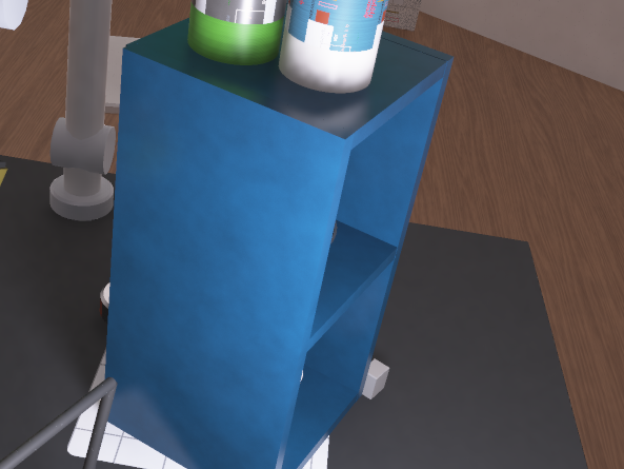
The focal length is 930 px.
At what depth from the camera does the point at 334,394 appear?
1189 mm

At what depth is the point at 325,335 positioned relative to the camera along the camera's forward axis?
1185 millimetres

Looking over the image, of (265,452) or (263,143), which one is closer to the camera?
(263,143)

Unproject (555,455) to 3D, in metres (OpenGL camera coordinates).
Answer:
(0.309, -0.281, -1.192)

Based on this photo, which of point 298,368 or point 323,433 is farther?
point 323,433

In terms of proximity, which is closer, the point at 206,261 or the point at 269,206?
the point at 269,206

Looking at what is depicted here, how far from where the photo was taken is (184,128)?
84.9 cm

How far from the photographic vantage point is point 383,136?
3.337 feet

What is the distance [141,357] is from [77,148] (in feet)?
1.53

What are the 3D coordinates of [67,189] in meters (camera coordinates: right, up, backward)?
(-0.378, 0.070, -1.429)

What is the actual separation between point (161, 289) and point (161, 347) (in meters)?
0.08

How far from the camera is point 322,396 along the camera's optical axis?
1.18 metres

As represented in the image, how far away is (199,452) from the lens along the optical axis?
3.431 ft

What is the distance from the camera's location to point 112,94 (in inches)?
91.22

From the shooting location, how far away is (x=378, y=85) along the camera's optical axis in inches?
34.18

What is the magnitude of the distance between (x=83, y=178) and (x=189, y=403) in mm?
525

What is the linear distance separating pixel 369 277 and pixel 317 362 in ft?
0.77
